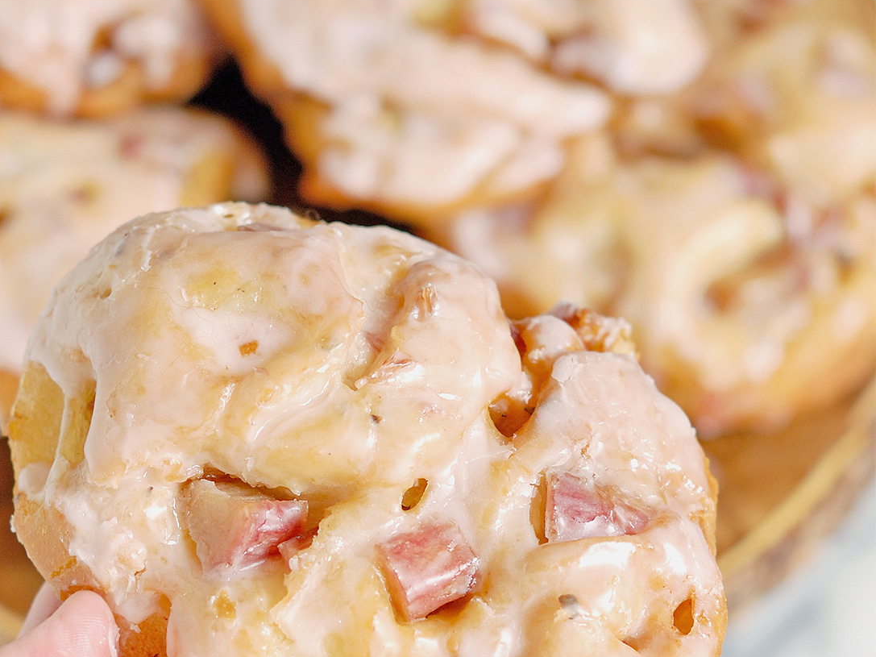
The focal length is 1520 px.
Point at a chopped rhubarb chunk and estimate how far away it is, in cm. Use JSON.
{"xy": [238, 522], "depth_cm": 23.3}
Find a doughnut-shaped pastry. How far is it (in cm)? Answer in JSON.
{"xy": [367, 517], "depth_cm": 23.5}
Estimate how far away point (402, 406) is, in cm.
23.6
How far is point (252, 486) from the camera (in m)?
0.24
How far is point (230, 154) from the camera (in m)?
0.38
